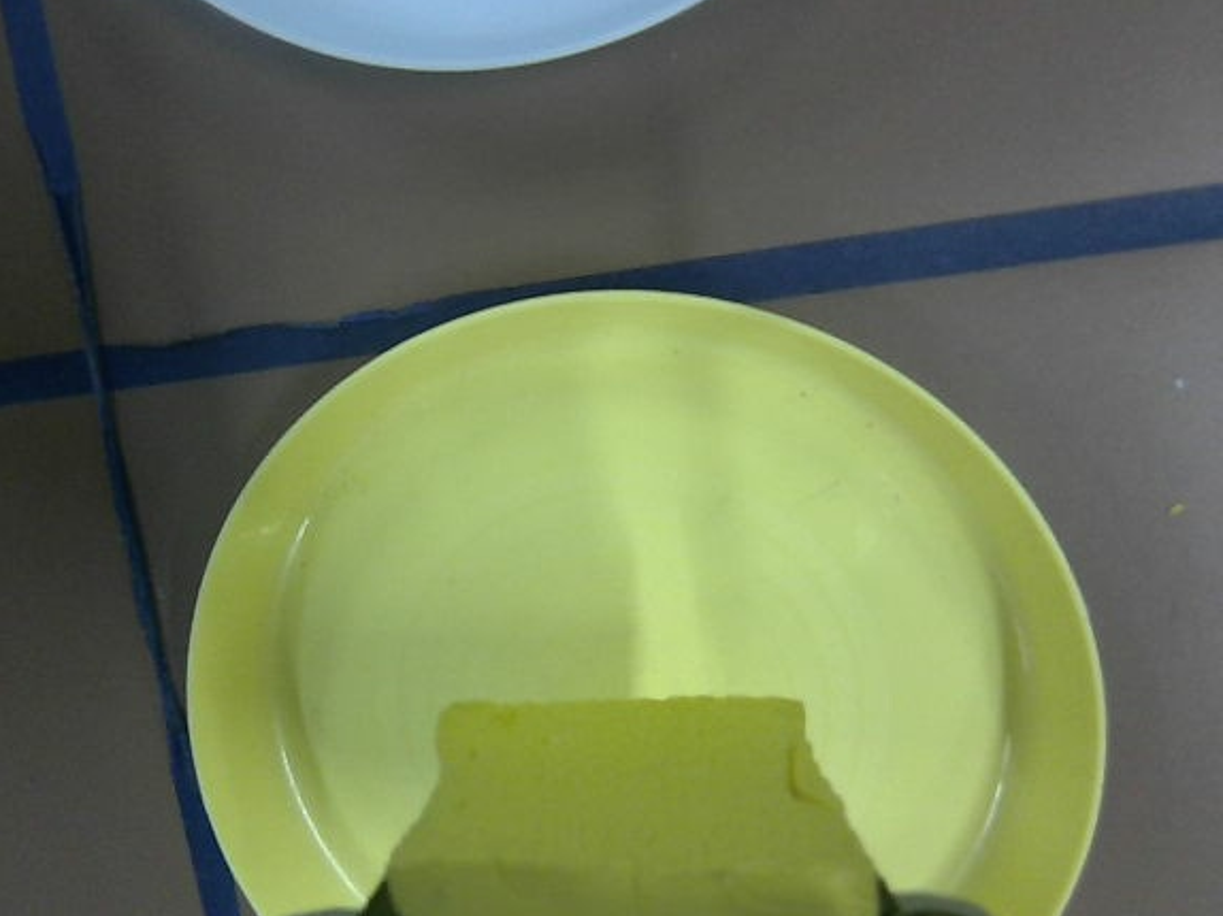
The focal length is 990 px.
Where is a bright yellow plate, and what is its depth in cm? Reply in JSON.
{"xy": [606, 491], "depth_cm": 22.2}
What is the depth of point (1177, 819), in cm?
23.2
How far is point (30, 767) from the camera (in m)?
0.266
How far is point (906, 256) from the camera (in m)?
0.213
